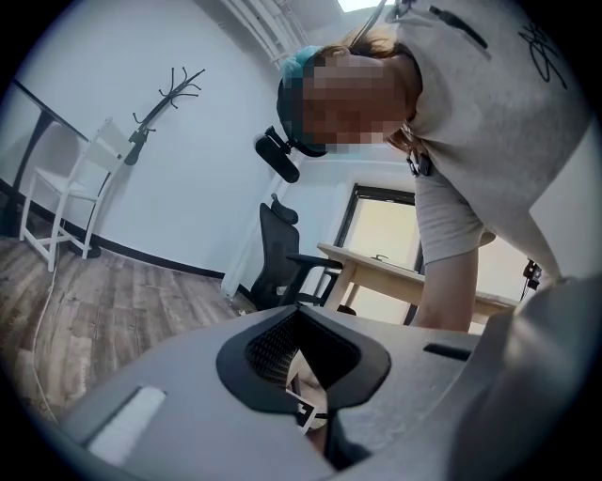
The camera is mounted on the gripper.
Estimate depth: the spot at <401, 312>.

105.8cm, roughly.

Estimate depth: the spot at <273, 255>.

89.3cm, roughly.

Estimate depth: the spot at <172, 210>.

111.3cm, roughly.

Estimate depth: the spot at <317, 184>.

166.0cm, roughly.

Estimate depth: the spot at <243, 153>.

154.1cm, roughly.

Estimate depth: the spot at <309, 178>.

176.2cm, roughly.

